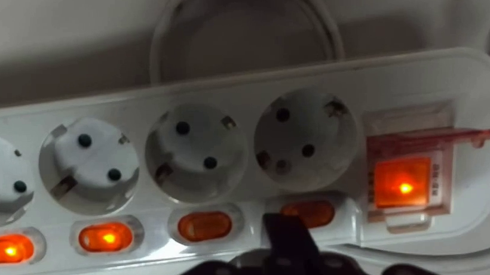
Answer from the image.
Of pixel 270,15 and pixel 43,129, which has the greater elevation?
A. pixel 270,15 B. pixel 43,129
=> B
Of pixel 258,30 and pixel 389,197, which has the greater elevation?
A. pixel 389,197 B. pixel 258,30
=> A
